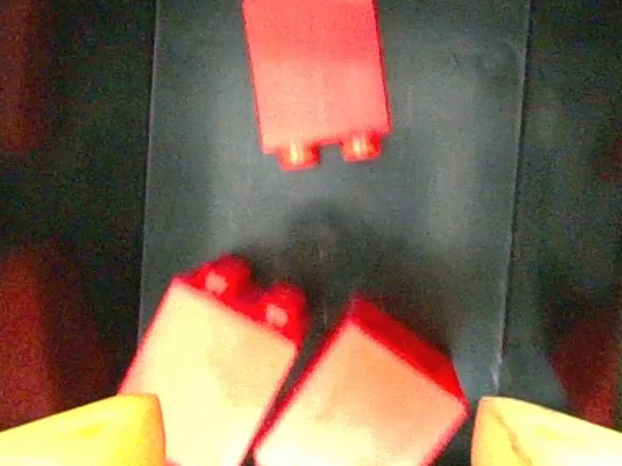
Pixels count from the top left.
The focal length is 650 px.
Question: The surface at (514,245) — depth?
a: 105 millimeters
b: 164 millimeters
Answer: b: 164 millimeters

Question: Say how much deeper the surface at (91,28) sits than the surface at (606,304).
a: 34 millimeters
b: 24 millimeters
Answer: a: 34 millimeters

Question: ok so the surface at (156,376) and the surface at (245,463), which one is further away from the camera in this shot
a: the surface at (156,376)
b: the surface at (245,463)
Answer: b: the surface at (245,463)

Question: depth from camera for the surface at (12,261)
a: 296 millimeters
b: 184 millimeters
c: 115 millimeters
d: 71 millimeters
Answer: c: 115 millimeters

Question: Camera distance of the surface at (48,223)?
a: 127 millimeters
b: 432 millimeters
c: 234 millimeters
Answer: a: 127 millimeters

Question: Find the real distance, not the image one, between the surface at (12,261) and the surface at (48,223).
Answer: 14 millimeters.

